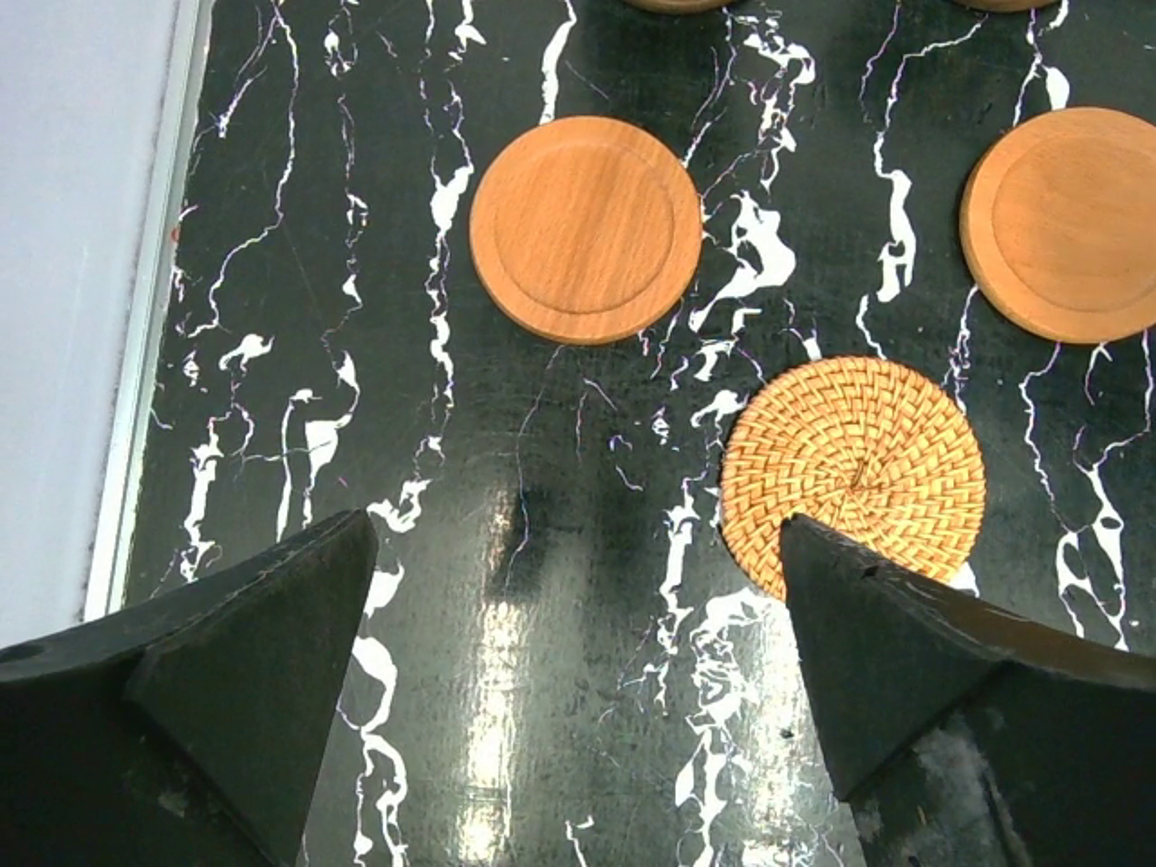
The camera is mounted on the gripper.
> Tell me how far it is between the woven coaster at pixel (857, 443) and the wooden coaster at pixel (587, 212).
The distance is about 0.135 metres.
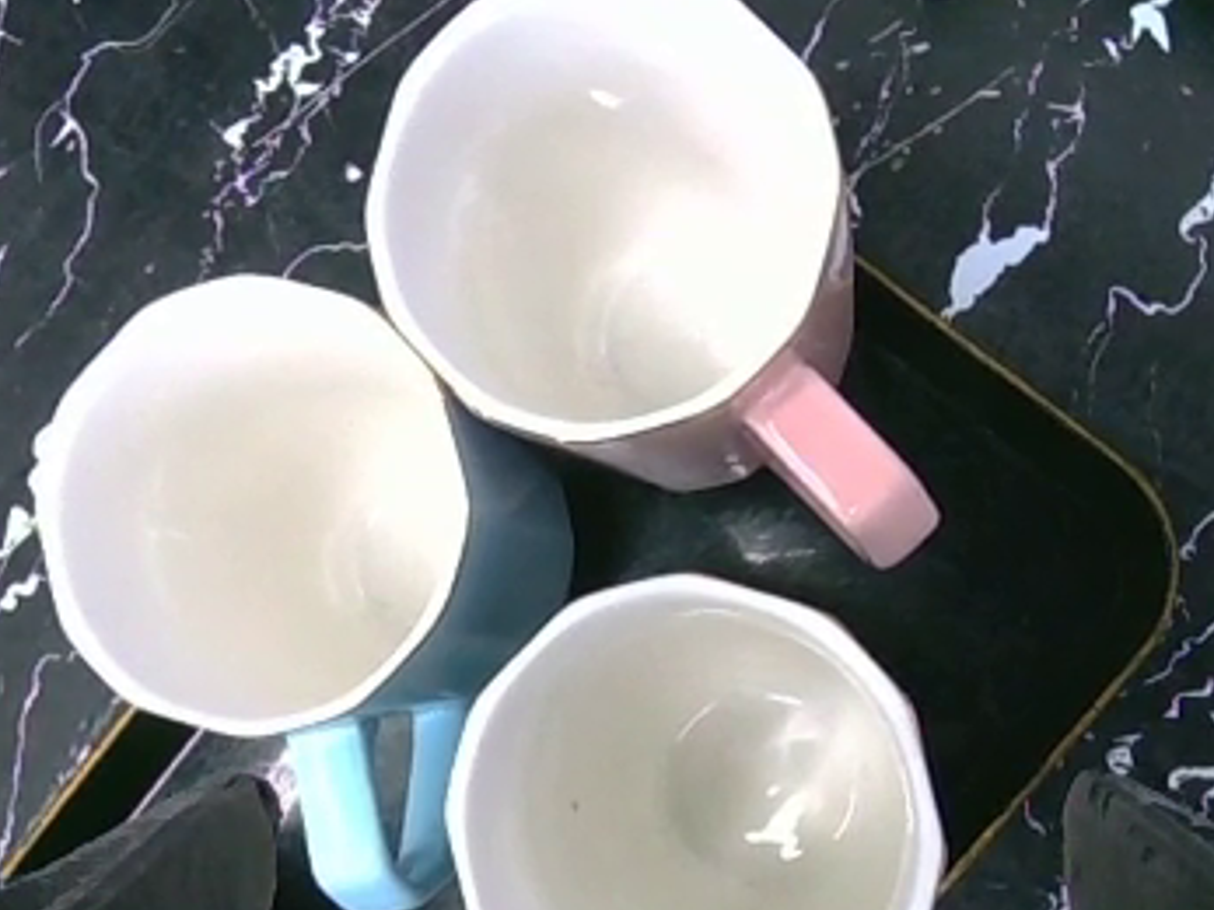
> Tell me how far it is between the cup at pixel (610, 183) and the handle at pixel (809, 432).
The distance is about 0.089 metres.
